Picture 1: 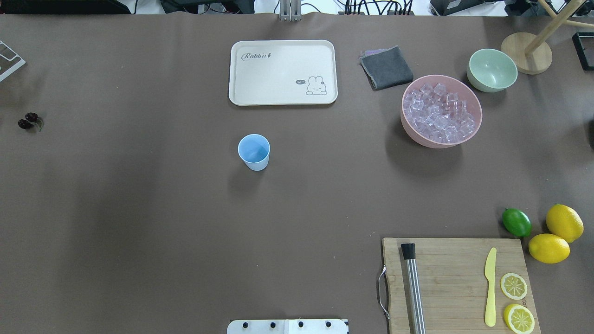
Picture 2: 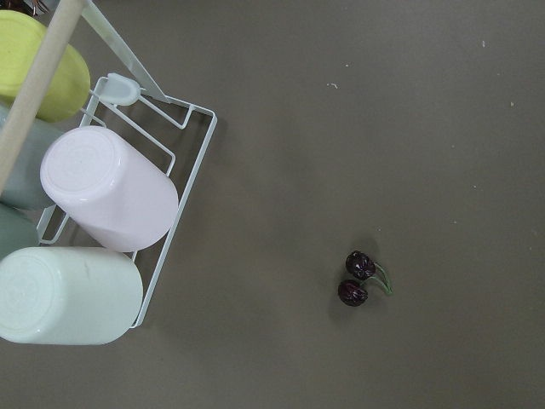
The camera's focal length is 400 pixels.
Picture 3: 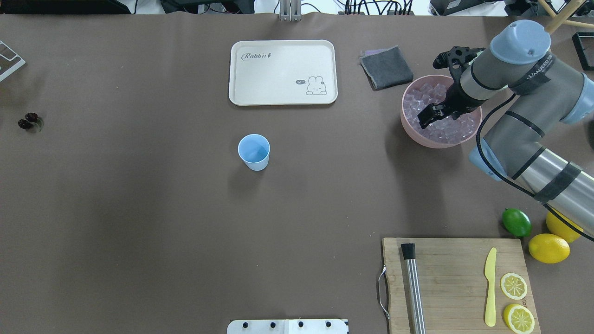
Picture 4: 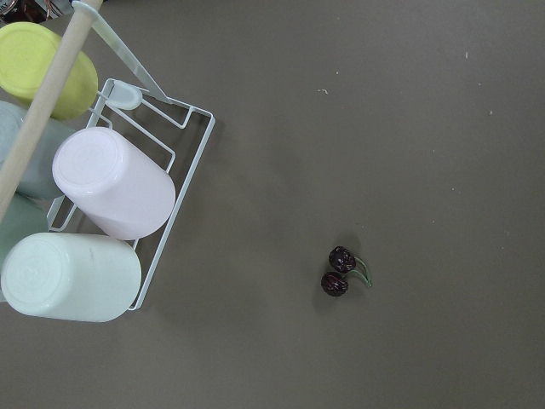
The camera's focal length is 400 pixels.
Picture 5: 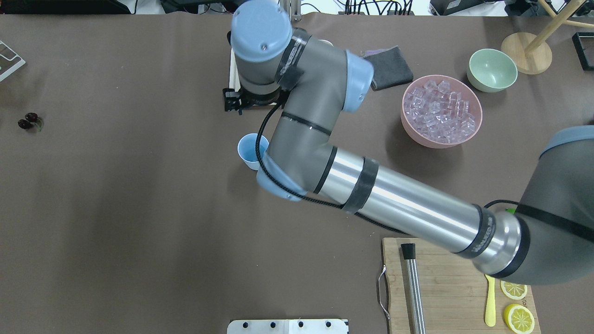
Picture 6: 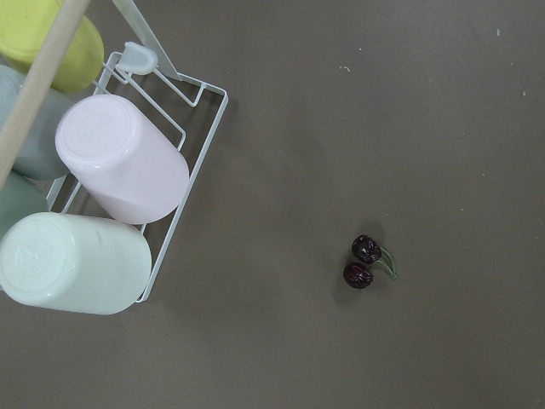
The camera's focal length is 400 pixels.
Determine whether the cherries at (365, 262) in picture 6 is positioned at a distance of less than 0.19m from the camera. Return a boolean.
False

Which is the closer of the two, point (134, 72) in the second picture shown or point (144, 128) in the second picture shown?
point (134, 72) in the second picture shown

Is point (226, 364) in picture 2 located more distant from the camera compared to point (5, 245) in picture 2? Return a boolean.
True

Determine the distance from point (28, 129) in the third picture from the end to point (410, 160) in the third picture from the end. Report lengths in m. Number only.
0.355

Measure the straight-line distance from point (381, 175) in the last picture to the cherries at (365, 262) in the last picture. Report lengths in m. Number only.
0.091

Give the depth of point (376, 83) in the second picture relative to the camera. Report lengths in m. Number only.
0.415

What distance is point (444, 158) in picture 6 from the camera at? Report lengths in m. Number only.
0.399

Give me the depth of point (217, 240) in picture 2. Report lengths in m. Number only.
0.395

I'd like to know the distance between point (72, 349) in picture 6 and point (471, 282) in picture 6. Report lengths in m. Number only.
0.390

